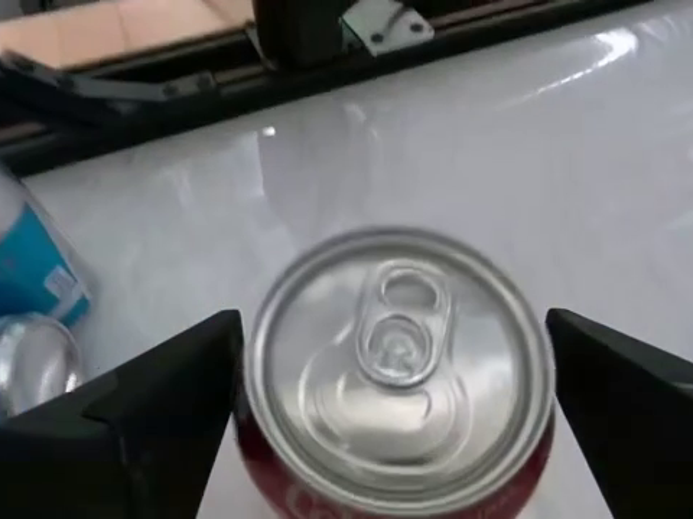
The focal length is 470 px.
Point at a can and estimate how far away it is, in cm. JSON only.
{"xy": [393, 405], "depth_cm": 8.1}
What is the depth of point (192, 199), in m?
0.27
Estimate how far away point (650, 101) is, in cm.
30.8
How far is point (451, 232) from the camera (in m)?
0.25
